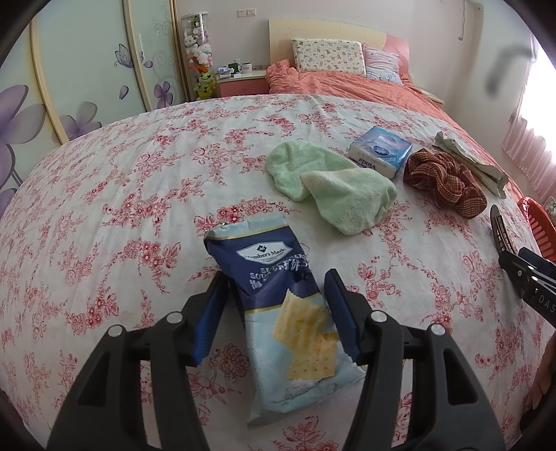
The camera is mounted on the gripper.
Of the two, pixel 114,154 and pixel 343,70, which is closest to the camera?
=> Pixel 114,154
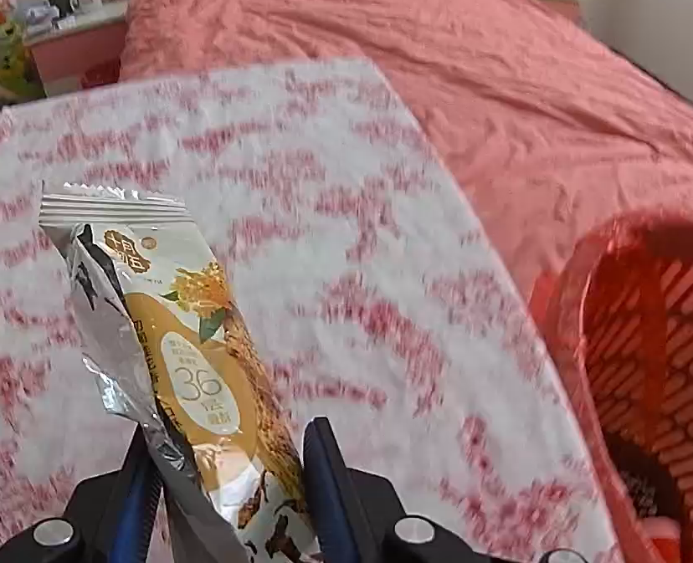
Of the two, pixel 371,555 and pixel 288,192, which is closest to the camera?
=> Pixel 371,555
